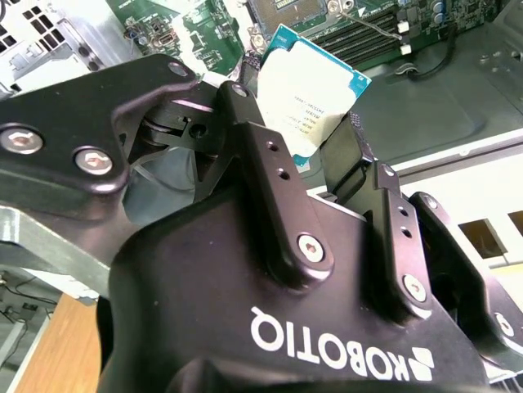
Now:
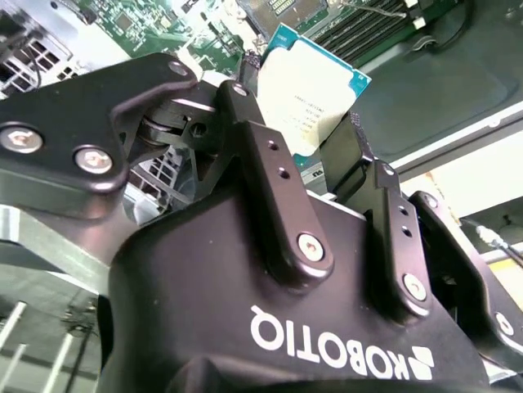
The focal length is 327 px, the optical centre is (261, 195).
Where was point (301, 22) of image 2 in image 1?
[298, 21]
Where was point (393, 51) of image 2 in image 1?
[376, 71]
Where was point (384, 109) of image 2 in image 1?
[363, 122]
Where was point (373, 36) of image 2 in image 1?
[362, 52]
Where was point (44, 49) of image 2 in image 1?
out of view
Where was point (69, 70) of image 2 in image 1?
[37, 9]
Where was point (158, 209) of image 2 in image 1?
hidden
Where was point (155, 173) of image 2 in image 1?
hidden
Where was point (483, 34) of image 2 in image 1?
[459, 73]
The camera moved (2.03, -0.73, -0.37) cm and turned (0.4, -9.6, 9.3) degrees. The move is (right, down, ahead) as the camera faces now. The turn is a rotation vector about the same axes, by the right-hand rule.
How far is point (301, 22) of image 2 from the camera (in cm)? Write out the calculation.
Same point in image 1: (298, 21)
Lens distortion: small
Without the rotation = (298, 21) rotated by (-0.4, 9.6, -9.3) degrees = (325, 11)
Parallax in x = 325 - 301 = 24 px
Pixels from centre = 325 - 261 = 64 px
Depth = (focal length * move right - pixels from centre * move ahead) / parallax = (327 * 2.03 - 64 * (-0.37)) / 24 = (663.81 - (-23.68)) / 24 = 687.49 / 24 = 28.6 cm
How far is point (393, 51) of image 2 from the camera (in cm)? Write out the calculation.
Same point in image 1: (376, 71)
Lens distortion: small
Without the rotation = (376, 71) rotated by (-0.4, 9.6, -9.3) degrees = (418, 42)
Parallax in x = 418 - 393 = 25 px
Pixels from centre = 418 - 261 = 157 px
Depth = (focal length * move right - pixels from centre * move ahead) / parallax = (327 * 2.03 - 157 * (-0.37)) / 25 = (663.81 - (-58.09)) / 25 = 721.9 / 25 = 28.9 cm
